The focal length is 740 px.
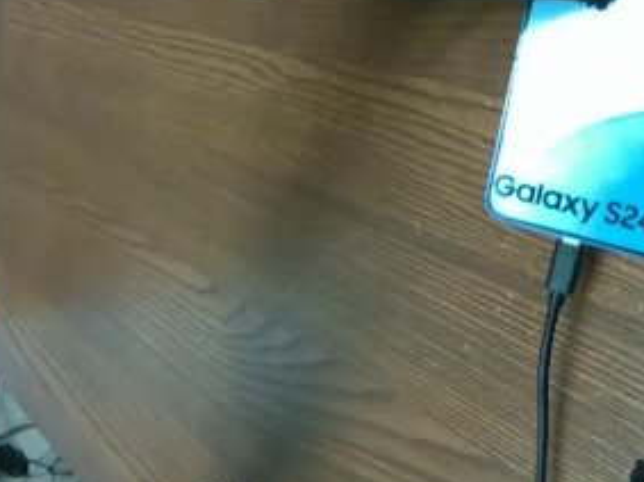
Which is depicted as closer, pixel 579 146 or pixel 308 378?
pixel 579 146

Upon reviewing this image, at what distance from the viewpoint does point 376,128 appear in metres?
0.395

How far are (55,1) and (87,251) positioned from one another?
0.765 ft

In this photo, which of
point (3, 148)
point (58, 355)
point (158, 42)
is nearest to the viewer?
point (158, 42)

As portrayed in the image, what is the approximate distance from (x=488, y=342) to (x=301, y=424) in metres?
0.160

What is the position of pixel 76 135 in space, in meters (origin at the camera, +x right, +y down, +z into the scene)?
(-0.213, -0.093, 0.699)

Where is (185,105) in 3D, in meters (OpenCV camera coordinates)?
(-0.093, -0.096, 0.548)

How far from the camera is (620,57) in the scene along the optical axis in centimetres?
27.3

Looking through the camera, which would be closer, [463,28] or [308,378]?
[463,28]

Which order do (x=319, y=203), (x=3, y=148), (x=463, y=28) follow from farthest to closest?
1. (x=3, y=148)
2. (x=319, y=203)
3. (x=463, y=28)

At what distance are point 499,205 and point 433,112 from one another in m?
0.069

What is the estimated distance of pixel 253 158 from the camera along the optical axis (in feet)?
1.591

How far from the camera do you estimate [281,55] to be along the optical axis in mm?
457

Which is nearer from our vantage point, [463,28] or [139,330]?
[463,28]

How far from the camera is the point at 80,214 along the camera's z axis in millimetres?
698

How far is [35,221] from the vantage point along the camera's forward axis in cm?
78.3

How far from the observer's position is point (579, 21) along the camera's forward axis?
287 mm

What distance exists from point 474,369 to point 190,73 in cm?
31.0

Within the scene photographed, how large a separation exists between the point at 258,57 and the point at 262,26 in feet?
0.064

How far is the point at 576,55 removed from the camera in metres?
0.287

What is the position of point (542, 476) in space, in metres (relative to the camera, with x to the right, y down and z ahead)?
(0.098, 0.105, 0.314)

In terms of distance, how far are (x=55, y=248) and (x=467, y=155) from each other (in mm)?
510

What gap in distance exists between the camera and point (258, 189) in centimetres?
48.2
